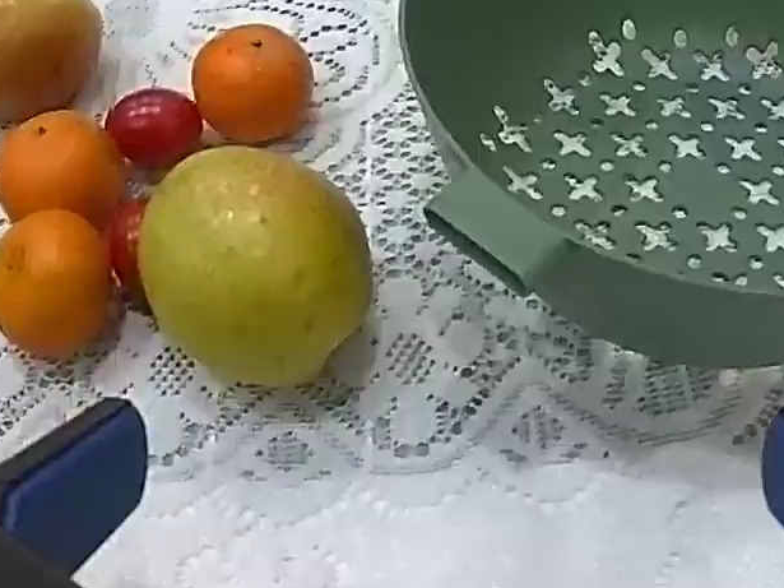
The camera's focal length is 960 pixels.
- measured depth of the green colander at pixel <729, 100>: 35.6 cm.
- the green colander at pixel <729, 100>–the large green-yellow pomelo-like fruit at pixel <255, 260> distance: 19.8 cm.
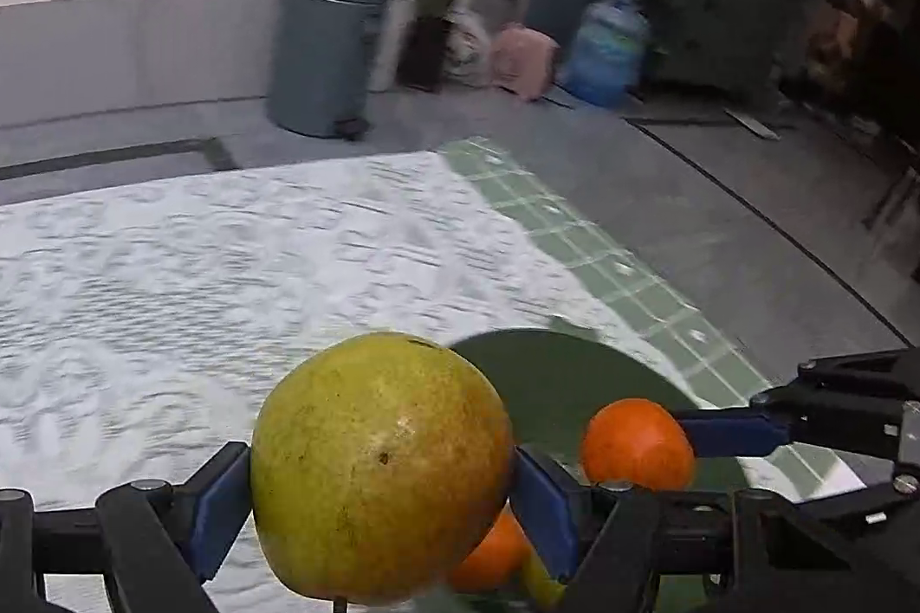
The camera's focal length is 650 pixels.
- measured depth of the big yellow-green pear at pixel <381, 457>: 12.6 cm.
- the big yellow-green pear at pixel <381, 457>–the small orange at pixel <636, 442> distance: 11.6 cm.
